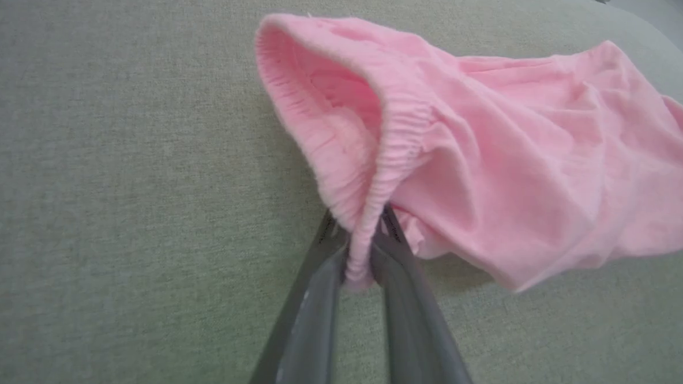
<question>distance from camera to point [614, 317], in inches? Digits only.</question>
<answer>6.5</answer>
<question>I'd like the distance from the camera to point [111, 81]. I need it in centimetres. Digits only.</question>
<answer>14.7</answer>
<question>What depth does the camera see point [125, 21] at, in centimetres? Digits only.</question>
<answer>16.6</answer>
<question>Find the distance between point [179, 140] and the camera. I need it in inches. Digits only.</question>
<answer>5.6</answer>
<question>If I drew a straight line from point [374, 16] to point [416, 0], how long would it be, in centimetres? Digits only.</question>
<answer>6.4</answer>
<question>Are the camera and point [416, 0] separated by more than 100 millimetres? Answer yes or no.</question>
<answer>yes</answer>
